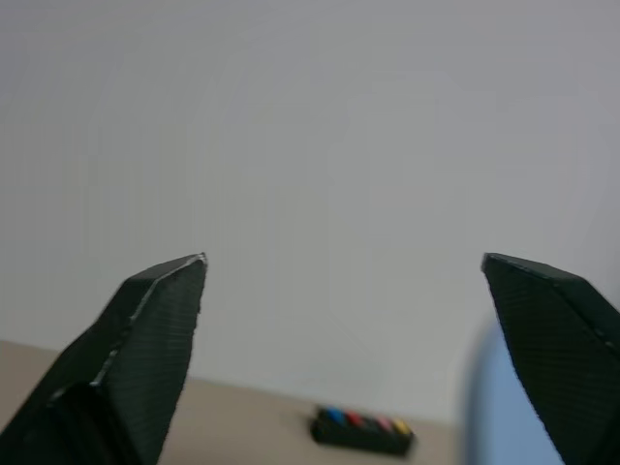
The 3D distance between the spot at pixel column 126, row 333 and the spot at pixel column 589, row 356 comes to 7.8 cm.
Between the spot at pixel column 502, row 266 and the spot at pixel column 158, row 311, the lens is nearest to the spot at pixel column 158, row 311.
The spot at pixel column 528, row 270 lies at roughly 8.2 cm from the camera.
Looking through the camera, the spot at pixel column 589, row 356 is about 6.4 cm away.
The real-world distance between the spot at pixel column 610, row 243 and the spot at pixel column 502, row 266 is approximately 93.4 cm.
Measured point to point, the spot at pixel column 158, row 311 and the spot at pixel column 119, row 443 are 2.2 cm apart.
